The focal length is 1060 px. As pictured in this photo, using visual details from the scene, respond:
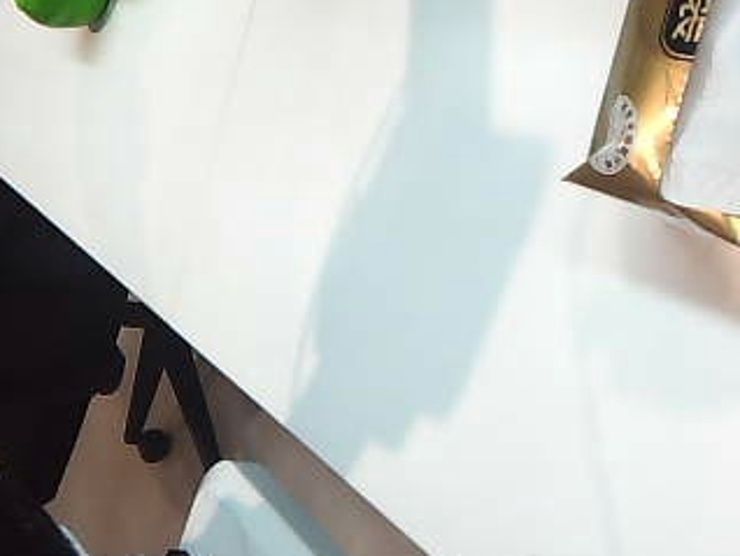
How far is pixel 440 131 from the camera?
19.19 inches

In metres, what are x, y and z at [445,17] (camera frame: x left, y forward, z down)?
(-0.036, 0.494, -0.123)

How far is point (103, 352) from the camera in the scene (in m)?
1.876

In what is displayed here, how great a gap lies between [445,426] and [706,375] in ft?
0.428

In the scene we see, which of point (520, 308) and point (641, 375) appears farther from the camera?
point (520, 308)

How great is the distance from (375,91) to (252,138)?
123 millimetres

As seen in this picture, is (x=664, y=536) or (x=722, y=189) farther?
(x=664, y=536)

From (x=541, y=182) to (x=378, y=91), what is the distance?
0.131 m

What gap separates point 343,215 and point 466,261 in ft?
0.331

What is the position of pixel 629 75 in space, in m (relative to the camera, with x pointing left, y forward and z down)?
(-0.078, 0.319, -0.061)

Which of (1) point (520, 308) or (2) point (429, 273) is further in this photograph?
(2) point (429, 273)

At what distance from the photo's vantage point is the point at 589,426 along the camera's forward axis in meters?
0.399

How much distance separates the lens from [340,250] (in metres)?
0.541

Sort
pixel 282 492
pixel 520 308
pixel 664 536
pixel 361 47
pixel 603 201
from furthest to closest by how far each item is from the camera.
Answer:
pixel 282 492 > pixel 361 47 > pixel 520 308 > pixel 603 201 > pixel 664 536

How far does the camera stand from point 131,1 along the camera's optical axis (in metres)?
0.820

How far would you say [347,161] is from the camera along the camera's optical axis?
545 millimetres

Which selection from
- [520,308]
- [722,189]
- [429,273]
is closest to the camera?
[722,189]

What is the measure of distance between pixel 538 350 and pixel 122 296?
1572mm

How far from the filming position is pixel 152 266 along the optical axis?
2.369 ft

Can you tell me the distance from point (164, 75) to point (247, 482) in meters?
0.309

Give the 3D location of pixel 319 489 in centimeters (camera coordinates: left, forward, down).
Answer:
(2.7, 58.0, 11.3)

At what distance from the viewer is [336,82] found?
1.843 feet

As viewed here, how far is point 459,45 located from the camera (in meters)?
0.484
